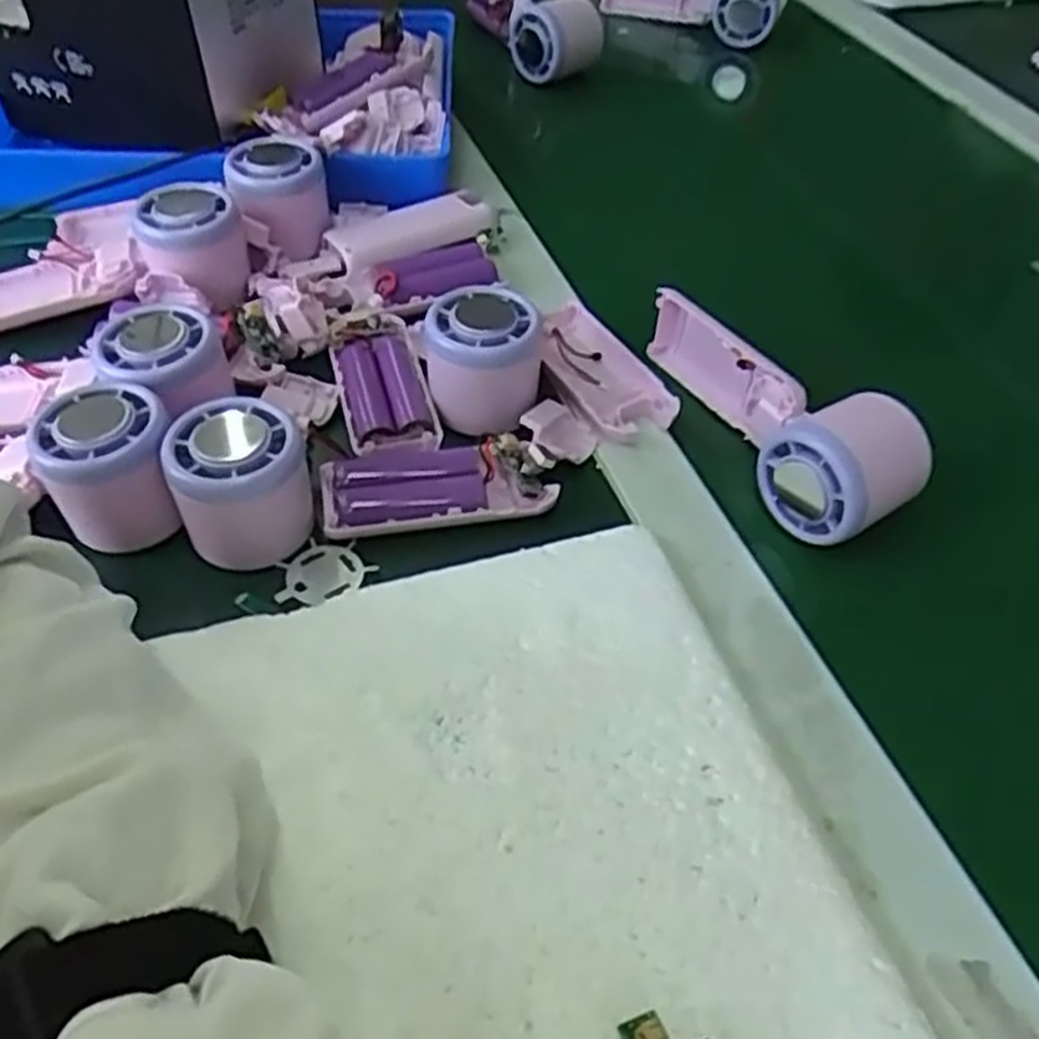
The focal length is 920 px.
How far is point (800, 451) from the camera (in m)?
0.423
